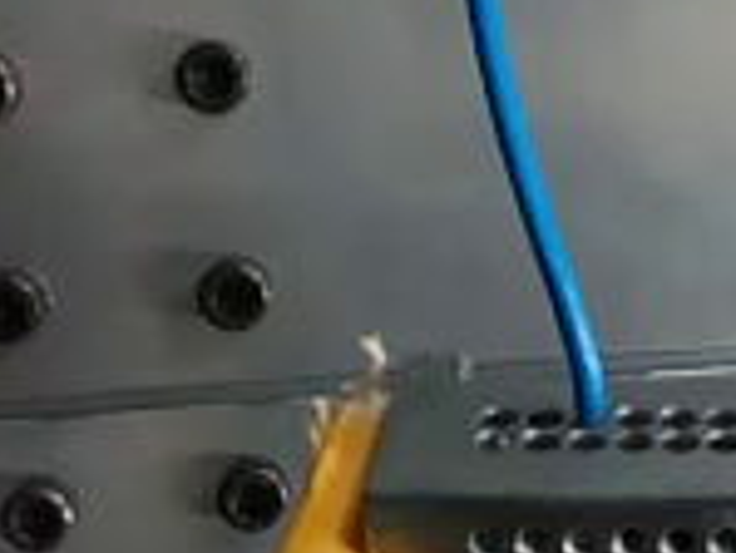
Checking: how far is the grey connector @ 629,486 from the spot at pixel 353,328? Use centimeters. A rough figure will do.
approx. 11 centimeters
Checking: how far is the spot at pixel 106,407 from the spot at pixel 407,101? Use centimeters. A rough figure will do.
approx. 6 centimeters
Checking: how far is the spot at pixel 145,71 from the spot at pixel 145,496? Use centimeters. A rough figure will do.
approx. 6 centimeters
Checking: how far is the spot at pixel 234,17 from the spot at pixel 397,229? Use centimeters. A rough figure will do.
approx. 4 centimeters
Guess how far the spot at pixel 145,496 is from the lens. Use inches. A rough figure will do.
approx. 9 inches
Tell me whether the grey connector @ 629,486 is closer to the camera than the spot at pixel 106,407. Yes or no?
yes
